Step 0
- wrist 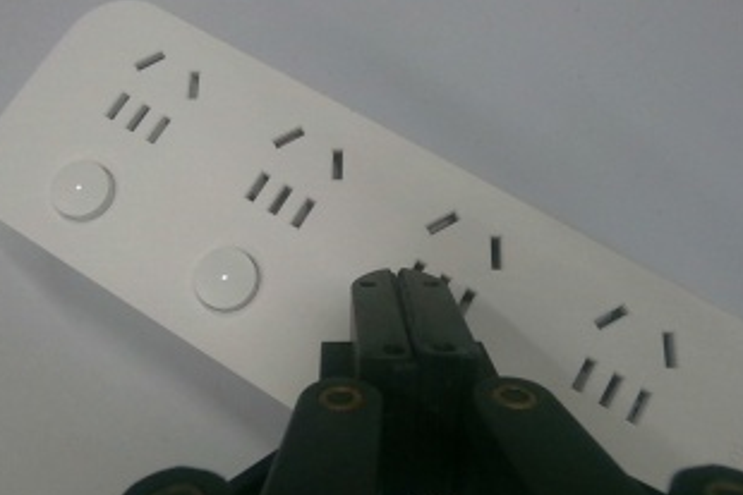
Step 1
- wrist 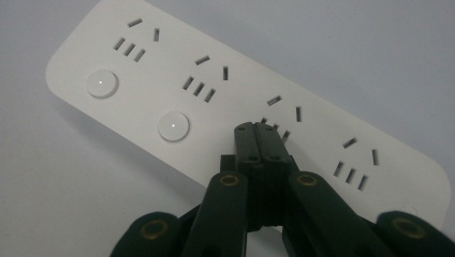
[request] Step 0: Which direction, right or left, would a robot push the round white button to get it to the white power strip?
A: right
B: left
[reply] A
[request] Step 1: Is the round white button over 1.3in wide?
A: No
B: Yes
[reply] A
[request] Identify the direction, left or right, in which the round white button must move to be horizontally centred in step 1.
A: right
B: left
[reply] A
